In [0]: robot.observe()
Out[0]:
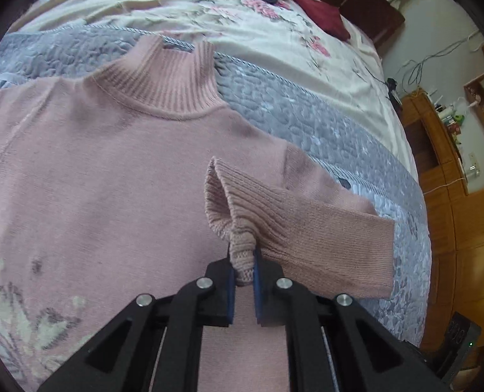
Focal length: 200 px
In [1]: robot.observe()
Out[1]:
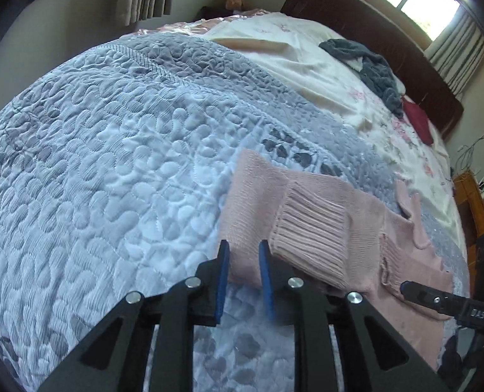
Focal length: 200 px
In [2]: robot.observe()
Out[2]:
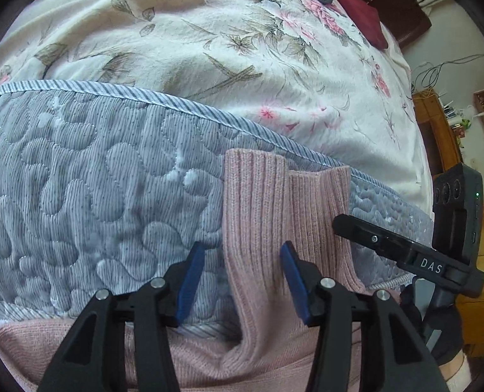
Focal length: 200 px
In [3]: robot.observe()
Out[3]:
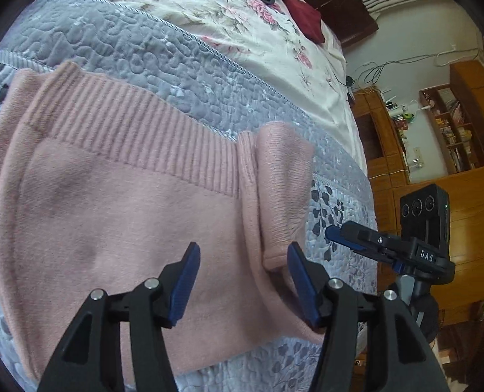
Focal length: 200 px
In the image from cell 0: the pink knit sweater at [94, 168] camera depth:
5.7 in
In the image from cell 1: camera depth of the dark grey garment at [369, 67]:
27.1 in
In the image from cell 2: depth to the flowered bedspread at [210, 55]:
4.5 in
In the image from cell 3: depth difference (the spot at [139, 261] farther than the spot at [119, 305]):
2.6 in
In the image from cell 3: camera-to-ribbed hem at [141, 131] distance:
5.7 in
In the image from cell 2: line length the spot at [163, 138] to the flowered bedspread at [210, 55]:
3.0 in
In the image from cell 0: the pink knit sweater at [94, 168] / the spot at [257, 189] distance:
6.1 in
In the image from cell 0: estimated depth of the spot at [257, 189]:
5.4 in
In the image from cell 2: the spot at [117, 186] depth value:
3.4 in
